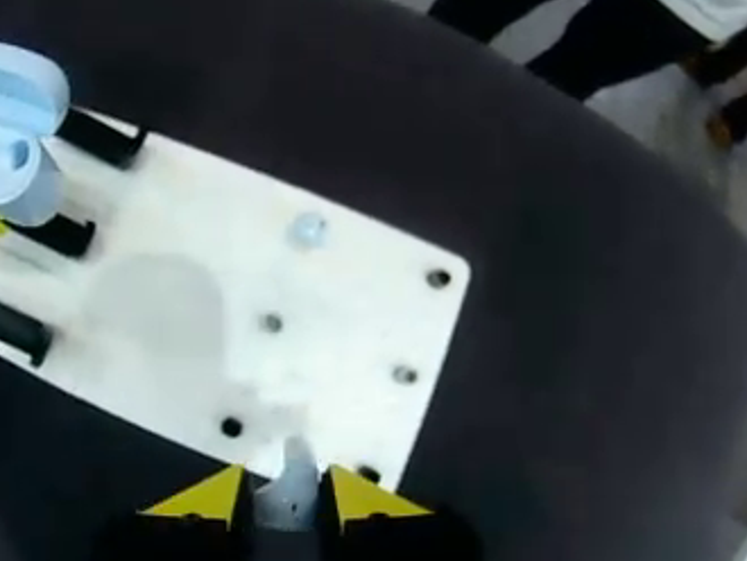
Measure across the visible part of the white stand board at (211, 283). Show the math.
Actual size ≈ 15.6 cm
Edge pixels: (155, 430), (254, 172)
Size in pixels = √((254 − 155)² + (430 − 172)²) = 276 px
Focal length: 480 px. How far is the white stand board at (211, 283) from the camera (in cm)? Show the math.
Depth = focal length × actual size / size in pixels = 480 × 15.6 / 276 = 27.1 cm
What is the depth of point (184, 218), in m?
0.262
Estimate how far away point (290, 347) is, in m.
0.259
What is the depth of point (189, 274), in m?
0.258
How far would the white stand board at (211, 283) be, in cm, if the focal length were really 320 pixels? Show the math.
Depth = focal length × actual size / size in pixels = 320 × 15.6 / 276 = 18.1 cm
